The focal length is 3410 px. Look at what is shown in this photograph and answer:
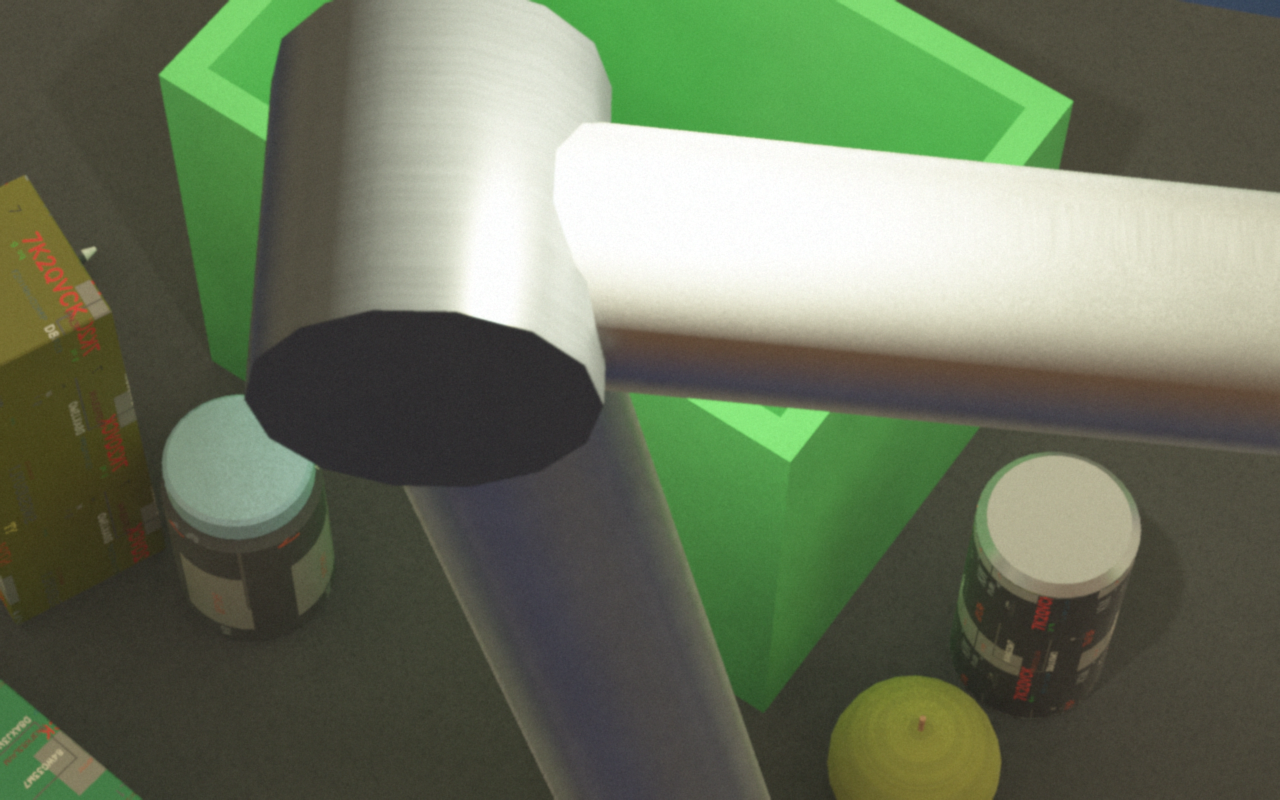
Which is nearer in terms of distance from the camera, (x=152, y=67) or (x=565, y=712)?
(x=565, y=712)

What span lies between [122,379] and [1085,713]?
1.414ft

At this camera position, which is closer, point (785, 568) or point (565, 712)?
point (565, 712)

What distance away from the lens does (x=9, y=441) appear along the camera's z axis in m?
1.347

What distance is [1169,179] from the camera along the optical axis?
62.62 inches

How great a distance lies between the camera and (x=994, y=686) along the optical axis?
1431mm

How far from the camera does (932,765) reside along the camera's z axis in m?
1.371

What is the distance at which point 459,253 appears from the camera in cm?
77.4

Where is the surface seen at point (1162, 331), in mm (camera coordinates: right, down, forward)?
(124, -16, 809)

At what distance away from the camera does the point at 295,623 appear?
4.780 feet

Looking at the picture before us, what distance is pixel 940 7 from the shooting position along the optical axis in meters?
1.639

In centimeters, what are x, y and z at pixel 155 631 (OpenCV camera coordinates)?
(-20.8, 10.0, 146.6)

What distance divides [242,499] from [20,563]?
0.113 m

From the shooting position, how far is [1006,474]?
1371mm

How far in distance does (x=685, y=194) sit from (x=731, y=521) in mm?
536

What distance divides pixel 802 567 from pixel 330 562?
0.709ft

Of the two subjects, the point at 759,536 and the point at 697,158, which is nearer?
the point at 697,158

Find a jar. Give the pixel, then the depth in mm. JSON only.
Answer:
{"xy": [245, 523], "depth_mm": 1375}
